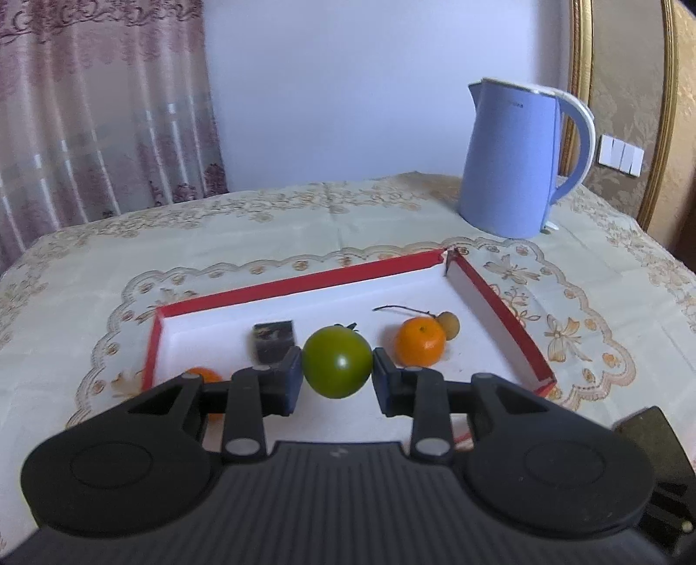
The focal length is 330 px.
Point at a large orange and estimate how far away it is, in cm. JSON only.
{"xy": [419, 341], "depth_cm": 24.5}
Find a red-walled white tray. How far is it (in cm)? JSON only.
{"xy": [300, 283], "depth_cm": 31.2}
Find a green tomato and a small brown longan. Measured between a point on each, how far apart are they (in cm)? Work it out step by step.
Green tomato: pixel (337, 361), depth: about 13.2 cm
Small brown longan: pixel (449, 324), depth: about 27.1 cm
Offset in the image plane: about 9.8 cm
Depth offset = 27.1 - 13.2 = 13.9 cm
Total distance = sqrt(offset in the image plane^2 + depth offset^2) = sqrt(9.8^2 + 13.9^2) = 17.0 cm
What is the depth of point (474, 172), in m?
0.430
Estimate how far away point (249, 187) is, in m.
1.243
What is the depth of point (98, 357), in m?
0.266
